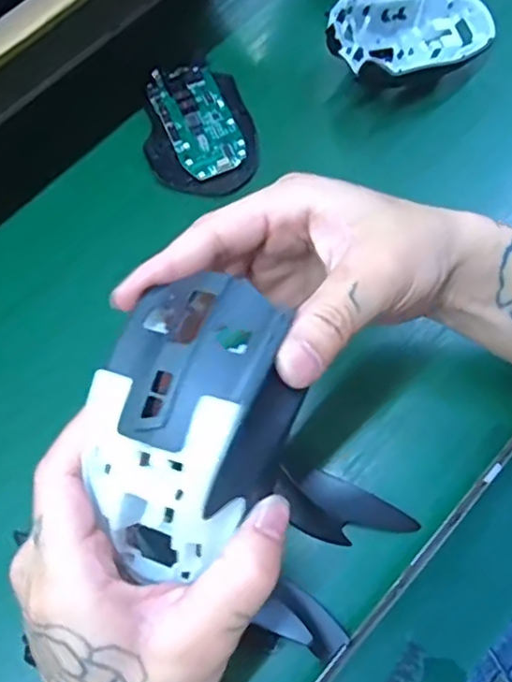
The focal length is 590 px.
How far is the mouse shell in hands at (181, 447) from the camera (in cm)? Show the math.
Edge pixels: (240, 279), (134, 580)
Real span ≈ 11.6 cm
Span in pixels = √((240 - 134)² + (580 - 279)²) = 319 px
Depth = focal length · real span / span in pixels = 590 · 11.6 / 319 = 21.5 cm
